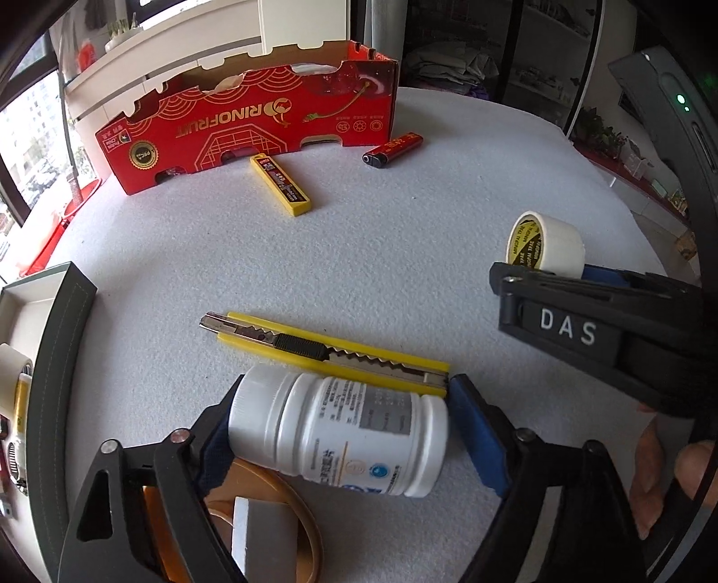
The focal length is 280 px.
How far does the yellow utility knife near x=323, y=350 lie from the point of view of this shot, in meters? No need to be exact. Approximately 0.12m.
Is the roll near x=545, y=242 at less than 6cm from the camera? no
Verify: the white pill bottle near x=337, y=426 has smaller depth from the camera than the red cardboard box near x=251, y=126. yes
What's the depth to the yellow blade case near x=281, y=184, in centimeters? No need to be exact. I'd say 18cm.
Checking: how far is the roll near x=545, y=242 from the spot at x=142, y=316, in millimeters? Looks like 232mm.
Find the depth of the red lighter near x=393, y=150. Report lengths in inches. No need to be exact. I'd say 8in.
